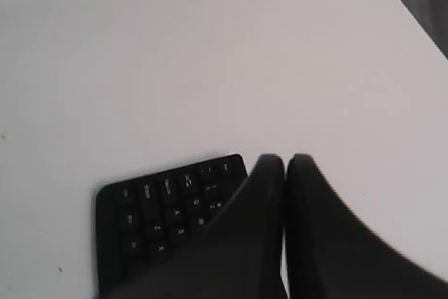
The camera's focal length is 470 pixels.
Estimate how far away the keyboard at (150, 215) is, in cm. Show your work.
True span ≈ 14.8 cm
Edges: (97, 243), (245, 167)
Span in the image = √((245 − 97)² + (243 − 167)²) = 166 px
Distance = focal length × true span ÷ span in the image = 470 × 14.8 ÷ 166 = 41.9 cm
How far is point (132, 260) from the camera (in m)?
0.40
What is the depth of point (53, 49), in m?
0.56
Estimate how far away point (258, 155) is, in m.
0.51
